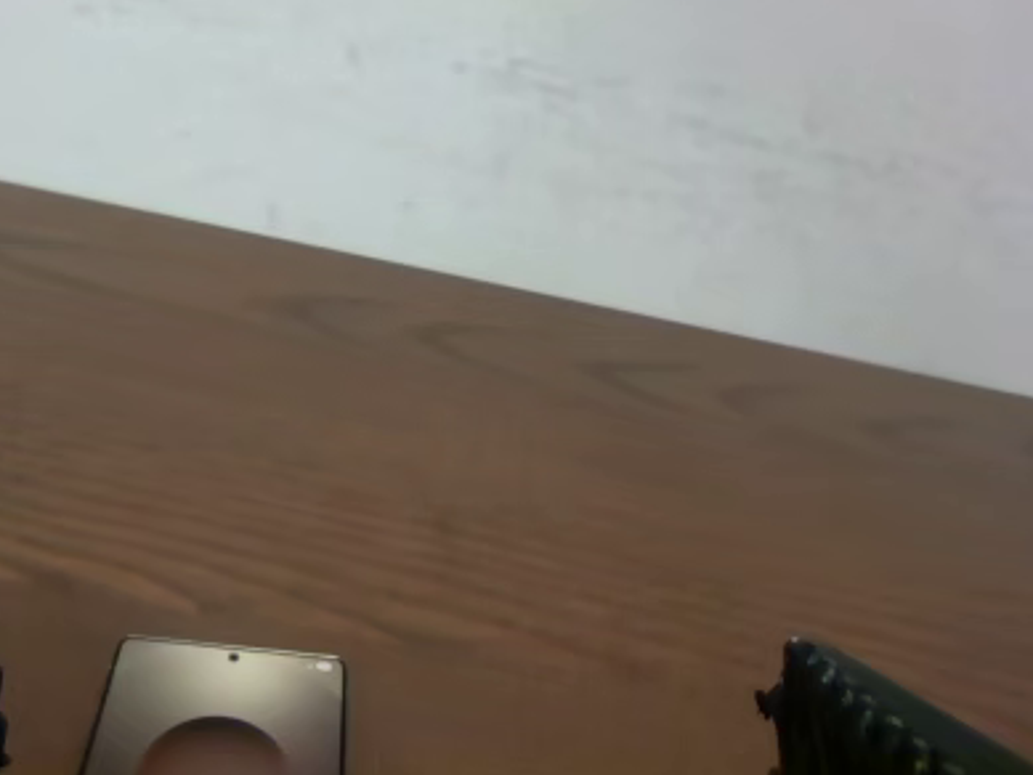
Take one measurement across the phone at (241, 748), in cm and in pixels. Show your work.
True span ≈ 7.8 cm
Edge pixels: (88, 748), (343, 748)
Apparent span = 343 - 88 = 255 px
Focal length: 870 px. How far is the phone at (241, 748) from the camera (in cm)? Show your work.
Distance from the camera = focal length · true span / apparent span = 870 · 7.8 / 255 = 26.6 cm
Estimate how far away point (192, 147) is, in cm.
57.7
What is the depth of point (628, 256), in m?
0.630
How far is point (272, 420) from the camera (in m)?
0.424
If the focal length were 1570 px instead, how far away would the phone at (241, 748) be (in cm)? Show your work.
Distance from the camera = focal length · true span / apparent span = 1570 · 7.8 / 255 = 48.0 cm
